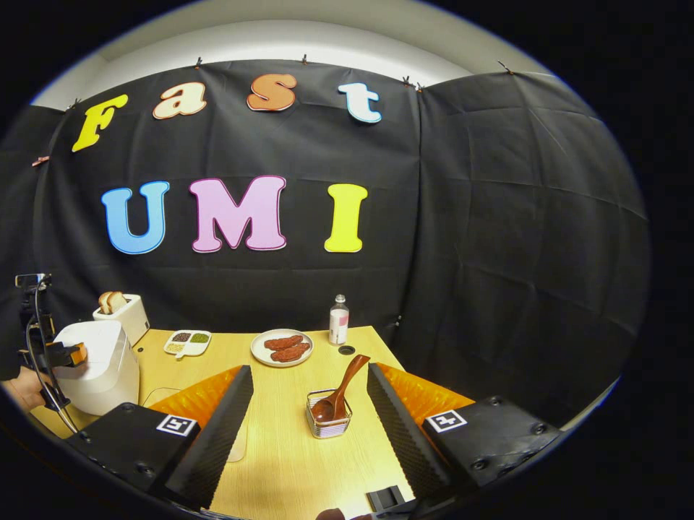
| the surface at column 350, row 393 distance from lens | 491 mm |
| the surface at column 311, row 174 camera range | 835 mm |
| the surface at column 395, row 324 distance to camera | 1144 mm |
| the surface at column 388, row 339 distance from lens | 1149 mm |
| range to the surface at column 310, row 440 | 333 mm |
